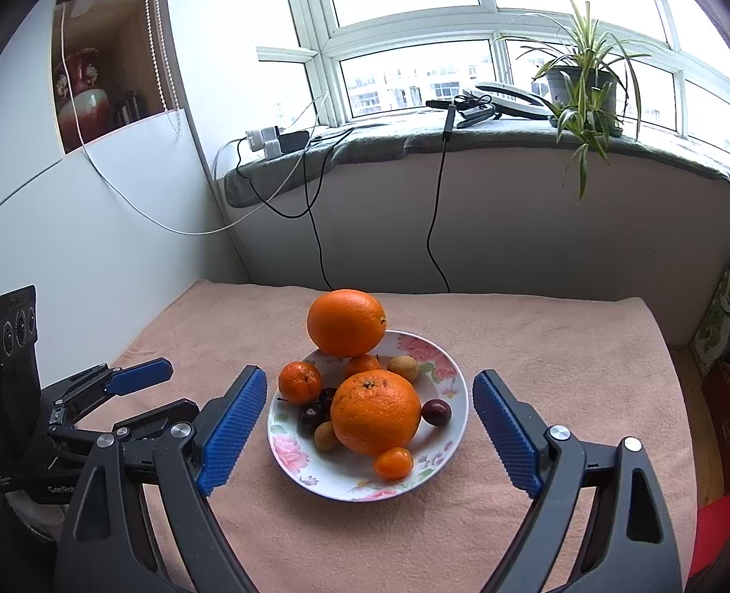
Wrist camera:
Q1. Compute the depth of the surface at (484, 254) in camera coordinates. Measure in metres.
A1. 0.460 metres

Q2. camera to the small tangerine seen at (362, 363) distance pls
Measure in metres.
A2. 0.270 metres

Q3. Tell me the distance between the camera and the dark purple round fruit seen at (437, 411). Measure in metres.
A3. 0.209 metres

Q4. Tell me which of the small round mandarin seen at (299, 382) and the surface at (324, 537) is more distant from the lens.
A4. the small round mandarin seen at (299, 382)

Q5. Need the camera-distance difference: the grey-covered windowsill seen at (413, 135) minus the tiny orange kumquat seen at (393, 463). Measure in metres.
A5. 0.217 metres

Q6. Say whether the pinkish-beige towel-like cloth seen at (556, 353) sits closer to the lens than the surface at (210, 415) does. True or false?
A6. false

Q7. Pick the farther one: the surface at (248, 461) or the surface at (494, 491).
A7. the surface at (248, 461)

